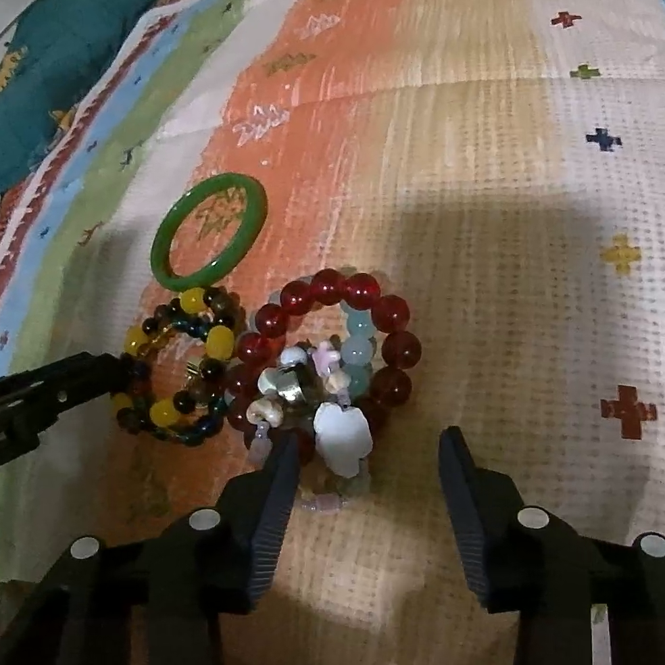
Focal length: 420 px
From where this photo was taken, how far away is the white shell pendant at pixel (344, 431)? No need to be exact. Not visible? Then just say "absent".
around 0.12 metres
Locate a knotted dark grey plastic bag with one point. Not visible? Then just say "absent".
absent
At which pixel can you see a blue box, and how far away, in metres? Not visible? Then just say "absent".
absent
